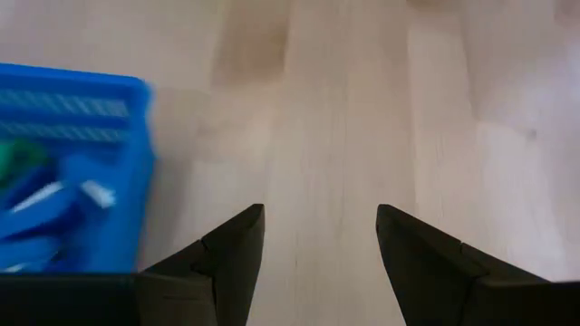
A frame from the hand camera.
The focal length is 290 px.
- TCP lateral offset to the blue plastic basket at pixel (x=72, y=172): Left: 13.0 cm
- lens-to-blue plastic basket at pixel (x=72, y=172) distance: 15.8 cm
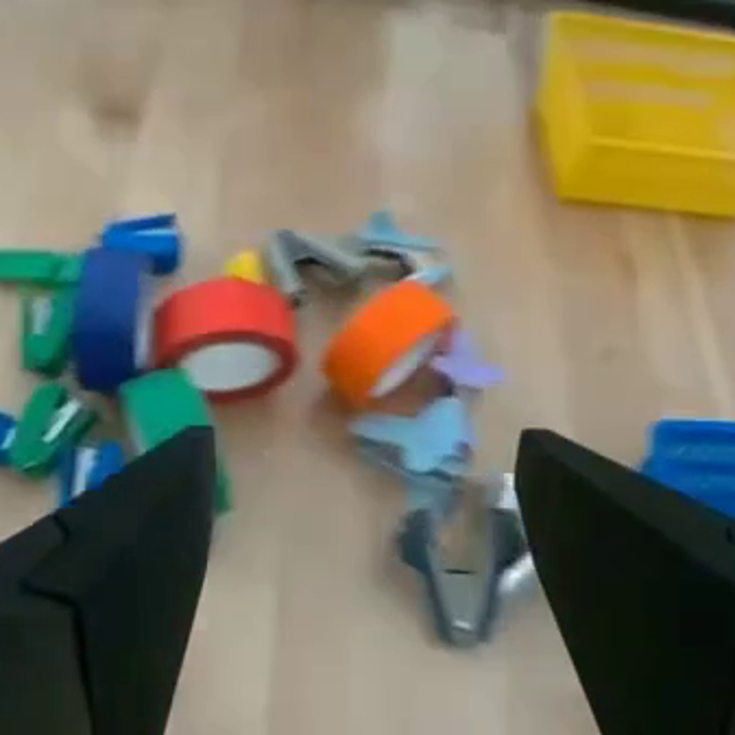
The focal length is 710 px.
- TCP lateral offset to the tape rolls at pixel (x=219, y=332): Left: 4.6 cm
- lens-to-tape rolls at pixel (x=219, y=332) distance: 27.5 cm
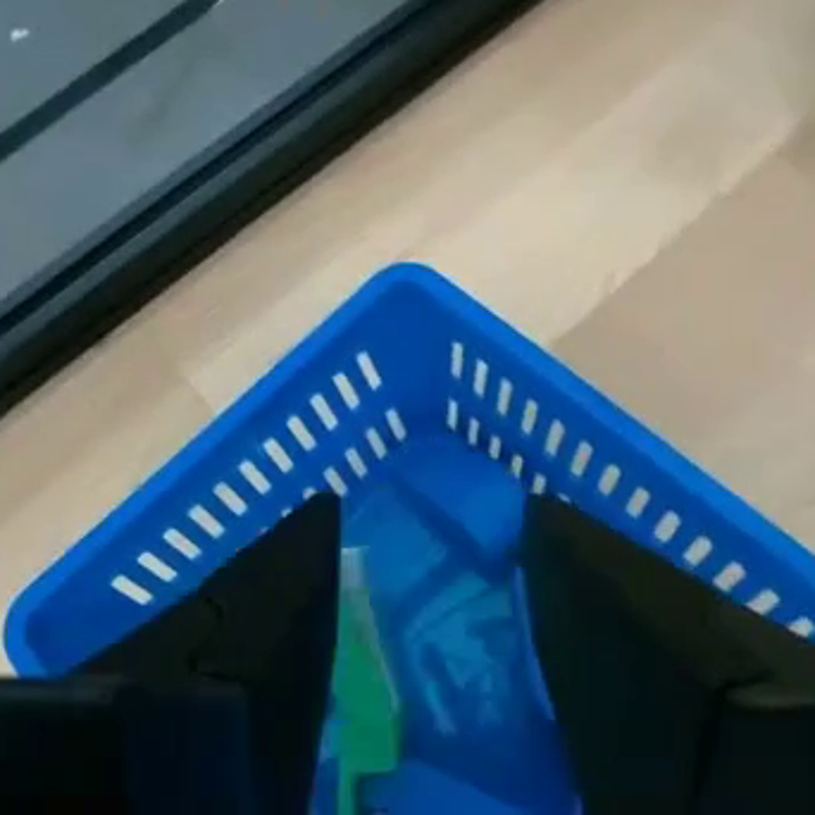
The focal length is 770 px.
- TCP lateral offset to the blue basket at pixel (x=637, y=506): Right: 4.7 cm
- lens-to-blue basket at pixel (x=637, y=506) distance: 15.6 cm
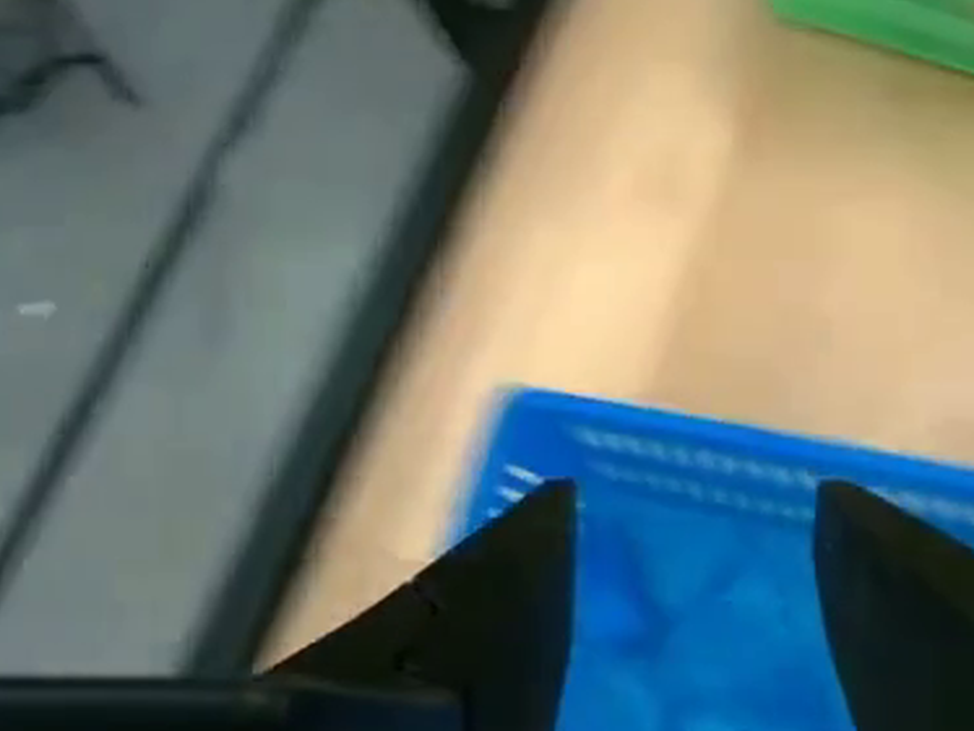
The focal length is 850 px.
- TCP lateral offset to the green basket at pixel (x=946, y=11): Right: 9.7 cm
- lens-to-blue basket at pixel (x=777, y=581) distance: 25.2 cm
